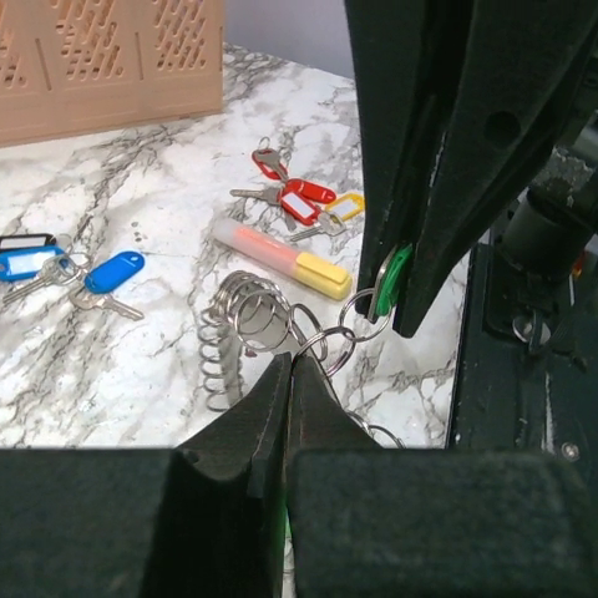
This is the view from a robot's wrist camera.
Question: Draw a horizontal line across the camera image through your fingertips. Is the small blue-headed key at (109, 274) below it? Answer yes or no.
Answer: No.

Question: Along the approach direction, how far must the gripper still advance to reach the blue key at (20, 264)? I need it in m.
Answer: About 0.160 m along the axis.

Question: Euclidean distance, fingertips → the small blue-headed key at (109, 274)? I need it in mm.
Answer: That's about 250 mm.

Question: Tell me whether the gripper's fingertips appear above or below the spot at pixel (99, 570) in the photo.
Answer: In the photo, the gripper's fingertips are above the spot at pixel (99, 570).

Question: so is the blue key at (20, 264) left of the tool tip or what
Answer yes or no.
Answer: Yes.

